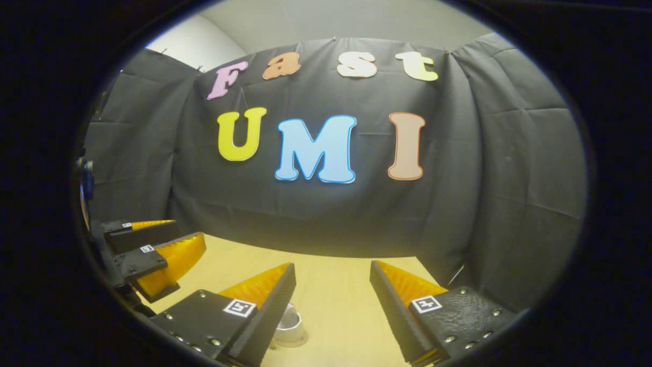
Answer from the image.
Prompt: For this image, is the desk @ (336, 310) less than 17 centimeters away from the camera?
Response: No.

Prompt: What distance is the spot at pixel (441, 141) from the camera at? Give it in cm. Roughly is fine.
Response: 56 centimeters, roughly.

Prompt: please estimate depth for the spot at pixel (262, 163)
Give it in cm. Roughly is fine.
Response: Maybe 77 centimeters.

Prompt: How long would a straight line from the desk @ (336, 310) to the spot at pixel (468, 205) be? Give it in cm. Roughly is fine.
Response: That's roughly 67 centimeters.

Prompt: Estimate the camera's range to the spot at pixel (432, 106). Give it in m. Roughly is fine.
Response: The depth is 0.57 meters.

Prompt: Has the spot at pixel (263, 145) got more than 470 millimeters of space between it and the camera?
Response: Yes.

